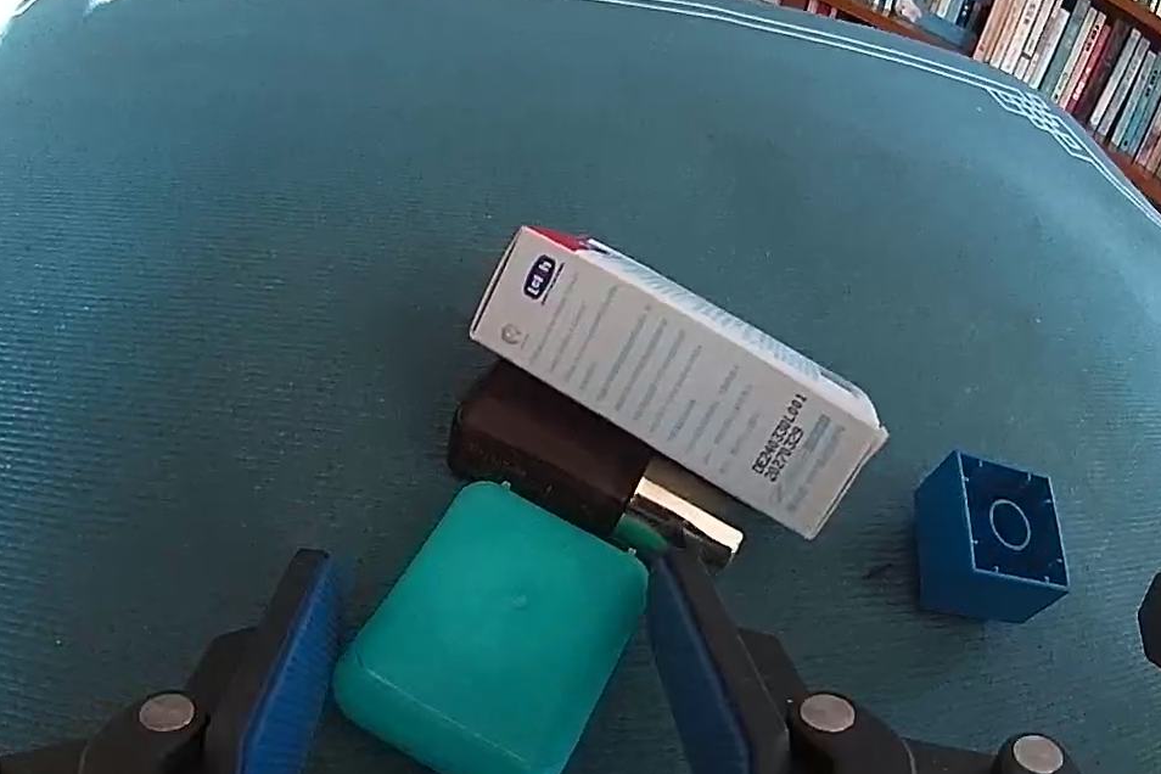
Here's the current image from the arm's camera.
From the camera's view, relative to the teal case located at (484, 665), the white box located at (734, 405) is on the right.
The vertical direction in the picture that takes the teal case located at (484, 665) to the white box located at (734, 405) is up.
